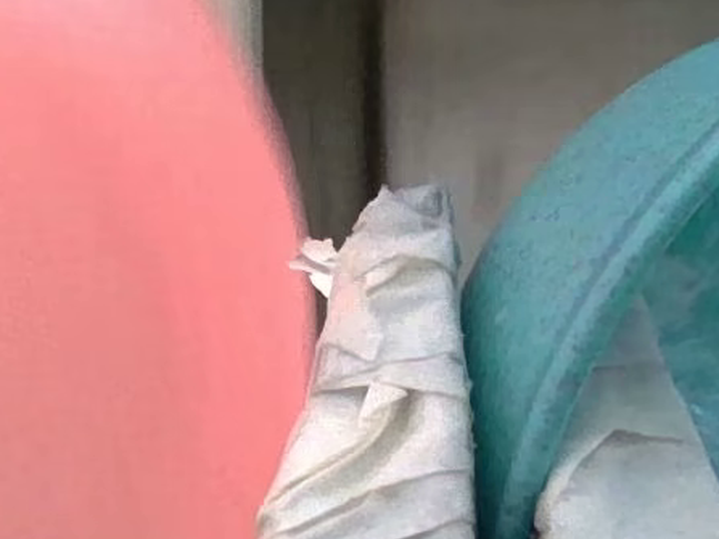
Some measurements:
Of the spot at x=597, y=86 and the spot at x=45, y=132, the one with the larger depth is the spot at x=597, y=86.
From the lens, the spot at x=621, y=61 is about 41.3cm away.
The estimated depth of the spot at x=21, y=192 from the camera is 19.0cm.
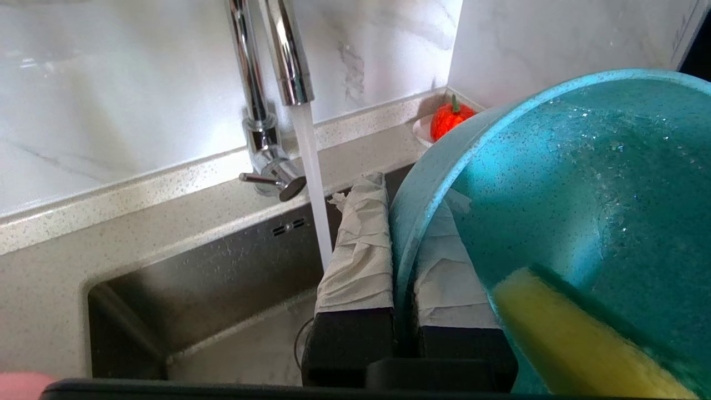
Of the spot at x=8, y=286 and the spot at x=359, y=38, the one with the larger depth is the spot at x=359, y=38.
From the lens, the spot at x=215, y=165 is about 51.0cm away.
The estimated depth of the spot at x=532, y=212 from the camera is 17.9cm.
